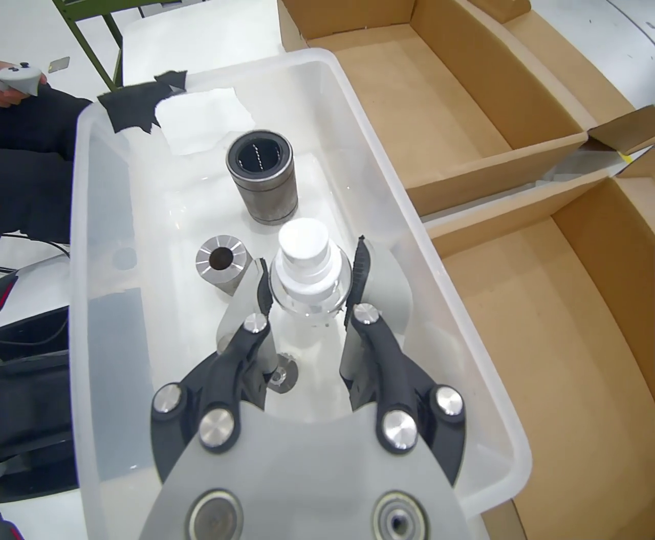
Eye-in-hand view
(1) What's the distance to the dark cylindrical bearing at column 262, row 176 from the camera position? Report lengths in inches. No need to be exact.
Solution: 7 inches
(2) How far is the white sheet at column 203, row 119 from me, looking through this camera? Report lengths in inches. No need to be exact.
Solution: 8 inches
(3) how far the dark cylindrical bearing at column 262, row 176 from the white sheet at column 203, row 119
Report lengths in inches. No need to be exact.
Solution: 3 inches
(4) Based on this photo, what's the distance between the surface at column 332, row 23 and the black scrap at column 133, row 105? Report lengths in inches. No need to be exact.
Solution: 12 inches
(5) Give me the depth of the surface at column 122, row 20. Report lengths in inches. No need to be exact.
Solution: 54 inches
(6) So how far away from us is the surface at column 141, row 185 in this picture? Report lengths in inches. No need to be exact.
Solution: 9 inches
